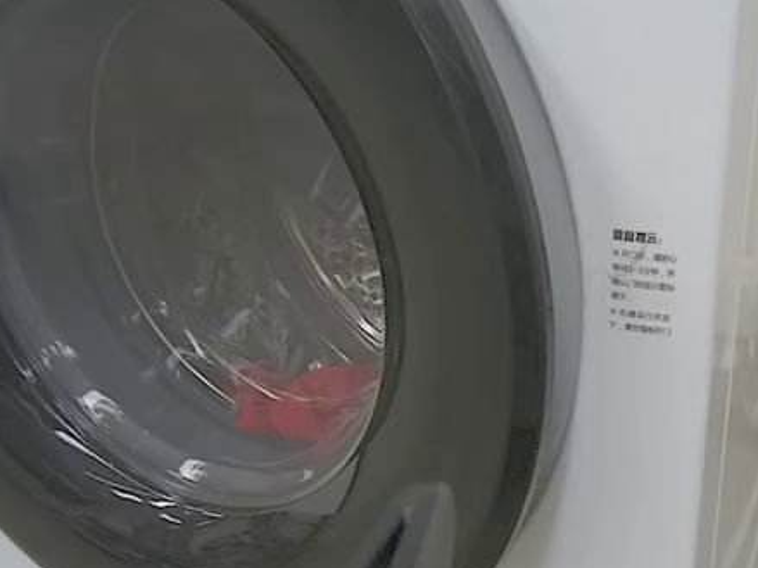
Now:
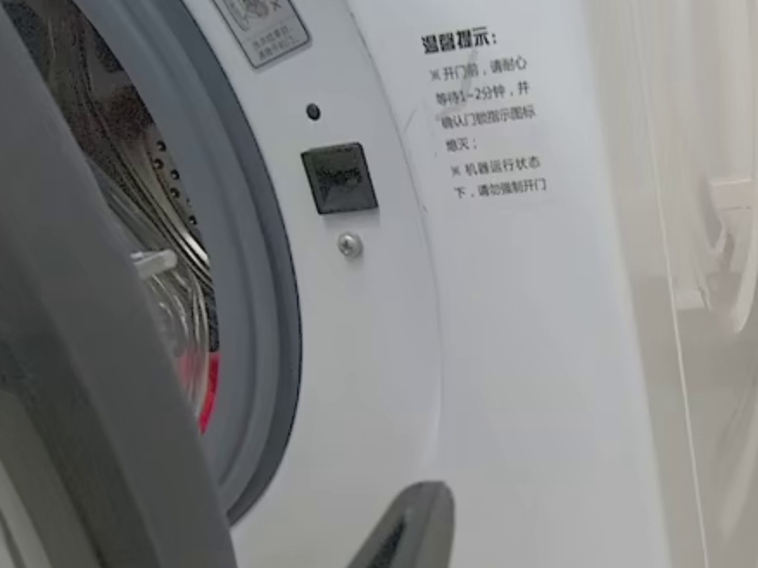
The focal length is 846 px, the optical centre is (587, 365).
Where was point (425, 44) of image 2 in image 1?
[615, 234]
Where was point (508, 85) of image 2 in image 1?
[661, 270]
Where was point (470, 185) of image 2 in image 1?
[620, 322]
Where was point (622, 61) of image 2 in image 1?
[734, 261]
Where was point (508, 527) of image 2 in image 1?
[583, 545]
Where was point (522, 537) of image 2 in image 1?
[591, 554]
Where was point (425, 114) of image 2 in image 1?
[602, 273]
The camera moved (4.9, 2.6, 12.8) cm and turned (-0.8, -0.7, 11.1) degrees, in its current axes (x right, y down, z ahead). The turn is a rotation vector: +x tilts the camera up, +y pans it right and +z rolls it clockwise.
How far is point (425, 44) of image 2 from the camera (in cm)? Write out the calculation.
Match in image 1: (615, 234)
Lens distortion: small
With the camera's turn undone = (615, 234) rotated by (0.8, 0.7, -11.1) degrees = (598, 218)
Disparity in y = 218 - 44 = 174 px
Pixels from centre = 218 - 365 = -147 px
Depth = (focal length * move down - pixels from centre * move ahead) / disparity = (846 * 2.6 - (-147) * 12.8) / 174 = (2199.6 - (-1881.6)) / 174 = 4081.2 / 174 = 23.5 cm
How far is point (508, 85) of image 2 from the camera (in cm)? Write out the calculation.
Match in image 1: (661, 270)
Lens distortion: small
With the camera's turn undone = (661, 270) rotated by (0.8, 0.7, -11.1) degrees = (651, 244)
Disparity in y = 244 - 85 = 159 px
Pixels from centre = 244 - 365 = -121 px
Depth = (focal length * move down - pixels from centre * move ahead) / disparity = (846 * 2.6 - (-121) * 12.8) / 159 = (2199.6 - (-1548.8)) / 159 = 3748.4 / 159 = 23.6 cm
